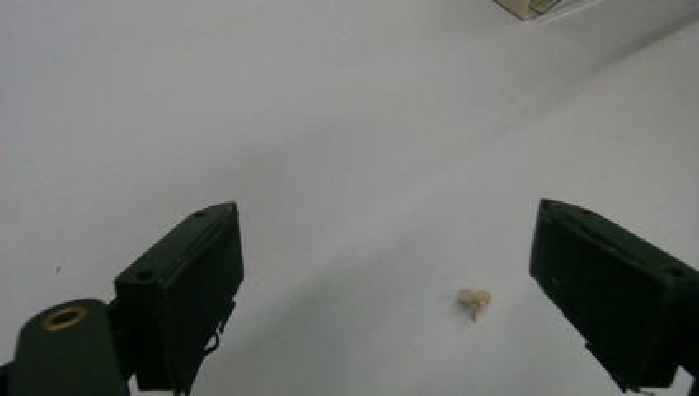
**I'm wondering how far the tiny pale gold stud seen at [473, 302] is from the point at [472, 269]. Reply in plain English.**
Looks like 1.4 cm.

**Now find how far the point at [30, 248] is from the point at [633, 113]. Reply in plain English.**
About 30.9 cm, straight-line.

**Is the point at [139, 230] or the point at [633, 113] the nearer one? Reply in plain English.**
Closer: the point at [139, 230]

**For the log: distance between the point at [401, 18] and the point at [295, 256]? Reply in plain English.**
The distance is about 18.6 cm.

